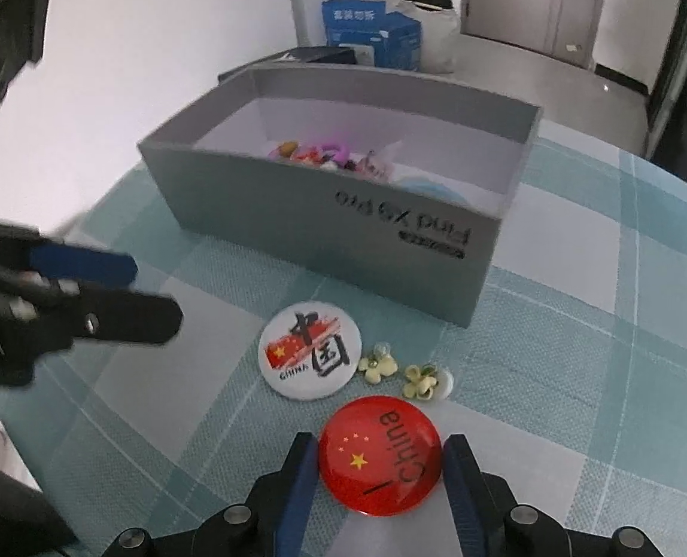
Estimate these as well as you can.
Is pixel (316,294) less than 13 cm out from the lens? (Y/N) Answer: N
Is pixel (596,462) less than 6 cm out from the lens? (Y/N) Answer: N
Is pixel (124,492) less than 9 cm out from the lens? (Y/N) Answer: N
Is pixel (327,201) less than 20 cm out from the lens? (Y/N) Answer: Y
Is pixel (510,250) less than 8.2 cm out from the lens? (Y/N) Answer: N
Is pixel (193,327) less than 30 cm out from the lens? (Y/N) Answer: Y
